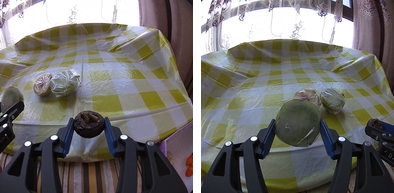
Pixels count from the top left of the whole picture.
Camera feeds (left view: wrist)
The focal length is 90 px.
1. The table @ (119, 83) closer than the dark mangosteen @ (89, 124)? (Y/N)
N
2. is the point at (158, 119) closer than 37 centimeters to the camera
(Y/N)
Y
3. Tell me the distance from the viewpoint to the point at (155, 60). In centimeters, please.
about 28.7 centimeters
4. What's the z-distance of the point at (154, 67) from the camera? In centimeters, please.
about 29.4 centimeters
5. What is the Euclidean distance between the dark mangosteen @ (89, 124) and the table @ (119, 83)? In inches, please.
about 6.3 inches
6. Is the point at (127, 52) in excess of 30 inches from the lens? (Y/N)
N
